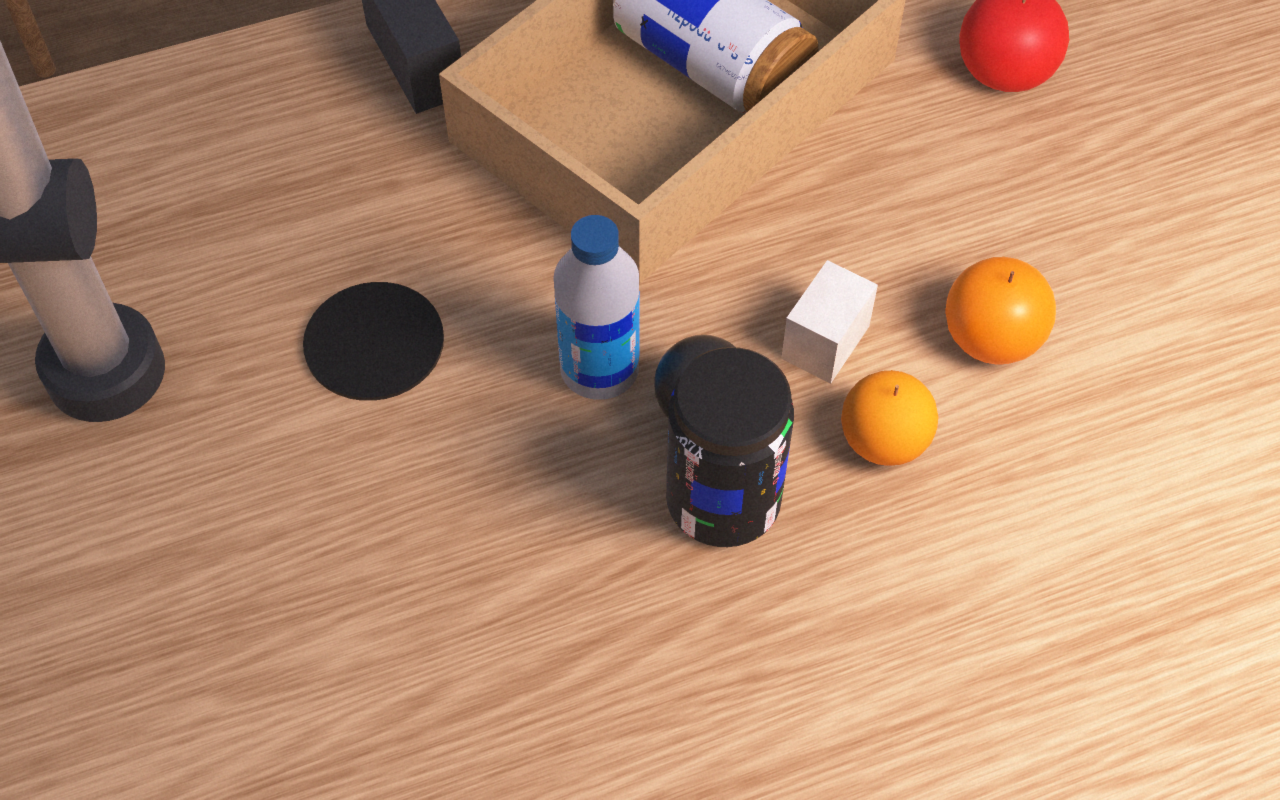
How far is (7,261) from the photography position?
1.016 metres

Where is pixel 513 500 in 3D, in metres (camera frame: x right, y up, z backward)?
(-0.085, -0.068, -1.124)

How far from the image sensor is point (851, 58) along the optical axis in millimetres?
1268

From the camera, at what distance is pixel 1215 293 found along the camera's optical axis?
3.985 feet

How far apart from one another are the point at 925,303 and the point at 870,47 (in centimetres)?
21.6

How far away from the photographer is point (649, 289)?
1.217m

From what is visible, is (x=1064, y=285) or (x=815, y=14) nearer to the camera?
(x=1064, y=285)

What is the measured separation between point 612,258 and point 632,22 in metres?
0.309

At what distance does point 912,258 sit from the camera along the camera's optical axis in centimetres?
123.1

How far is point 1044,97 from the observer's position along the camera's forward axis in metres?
1.315

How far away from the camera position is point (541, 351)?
1.188m

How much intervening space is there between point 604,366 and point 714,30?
11.43 inches

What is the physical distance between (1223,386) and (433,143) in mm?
610

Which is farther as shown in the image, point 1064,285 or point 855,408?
point 1064,285

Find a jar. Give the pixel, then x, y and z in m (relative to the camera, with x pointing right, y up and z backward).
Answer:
(721, 43), at (0.061, 0.265, -1.247)

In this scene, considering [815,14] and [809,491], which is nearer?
[809,491]

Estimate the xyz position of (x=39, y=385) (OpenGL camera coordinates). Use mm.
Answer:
(-421, 10, -1173)

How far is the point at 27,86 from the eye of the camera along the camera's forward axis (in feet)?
4.334
